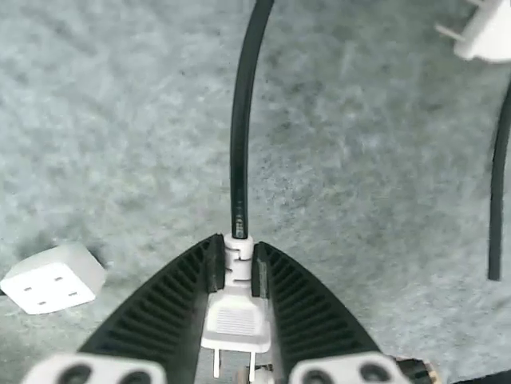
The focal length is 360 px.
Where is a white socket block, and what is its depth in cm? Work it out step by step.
Location: (53, 278)
Edge pixels: (43, 251), (64, 309)
Span in pixels = sqrt((64 - 43)^2 + (309 - 251)^2) = 62 px
True span ≈ 3.4 cm
Distance from the camera = focal length * true span / span in pixels = 360 * 3.4 / 62 = 19.7 cm
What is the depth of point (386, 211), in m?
0.189
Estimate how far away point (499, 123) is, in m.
0.165
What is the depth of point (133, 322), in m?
0.087
